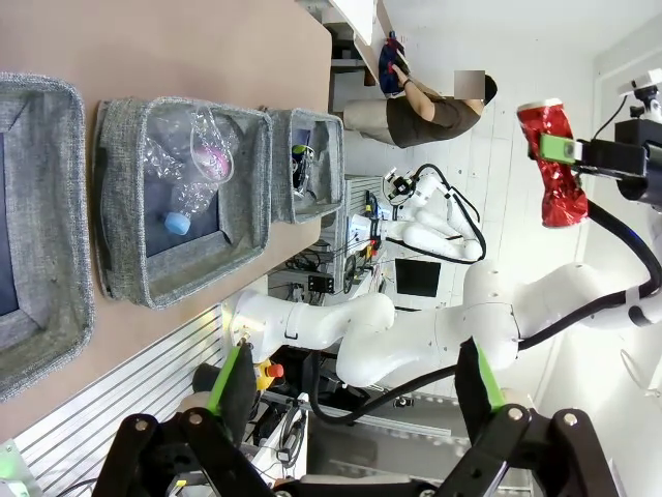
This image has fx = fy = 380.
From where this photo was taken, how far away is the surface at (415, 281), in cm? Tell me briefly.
The surface at (415, 281) lies at roughly 302 centimetres from the camera.
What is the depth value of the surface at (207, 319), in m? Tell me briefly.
Along the camera's viewing axis, the surface at (207, 319) is 0.84 metres out.
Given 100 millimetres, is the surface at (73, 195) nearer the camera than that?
Nope.
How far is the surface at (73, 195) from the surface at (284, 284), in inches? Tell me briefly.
The estimated distance from the surface at (284, 284) to the surface at (73, 195) is 78 inches.
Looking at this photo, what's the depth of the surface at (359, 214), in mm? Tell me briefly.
The range from the camera to the surface at (359, 214) is 2141 millimetres.
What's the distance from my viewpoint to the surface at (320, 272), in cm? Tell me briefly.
The estimated depth of the surface at (320, 272) from the camera is 214 centimetres.
